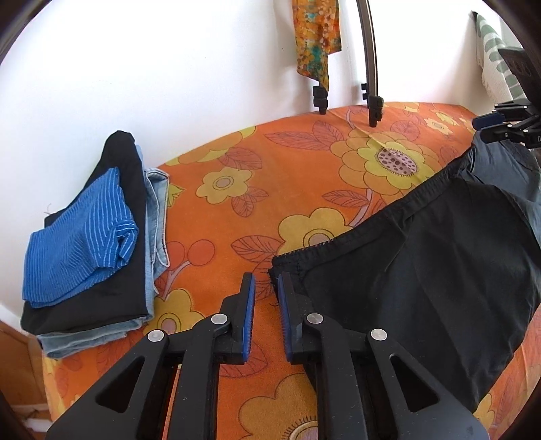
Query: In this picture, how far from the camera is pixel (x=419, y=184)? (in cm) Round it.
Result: 17 centimeters
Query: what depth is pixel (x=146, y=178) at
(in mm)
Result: 221 millimeters
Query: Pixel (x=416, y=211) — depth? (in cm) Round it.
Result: 15 centimeters
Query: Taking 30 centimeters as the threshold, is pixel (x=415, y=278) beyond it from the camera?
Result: no
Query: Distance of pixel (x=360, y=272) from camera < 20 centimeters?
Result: yes
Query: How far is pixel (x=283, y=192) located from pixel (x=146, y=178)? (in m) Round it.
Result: 0.17 meters
